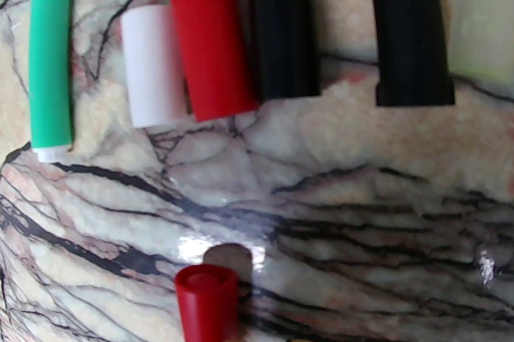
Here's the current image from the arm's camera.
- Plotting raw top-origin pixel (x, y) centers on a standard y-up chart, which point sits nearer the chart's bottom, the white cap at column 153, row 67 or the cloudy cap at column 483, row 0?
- the cloudy cap
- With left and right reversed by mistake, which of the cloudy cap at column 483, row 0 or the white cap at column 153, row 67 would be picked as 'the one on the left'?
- the cloudy cap
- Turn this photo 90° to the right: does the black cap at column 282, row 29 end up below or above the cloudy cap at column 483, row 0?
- above
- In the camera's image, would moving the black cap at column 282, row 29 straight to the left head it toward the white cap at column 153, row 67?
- yes
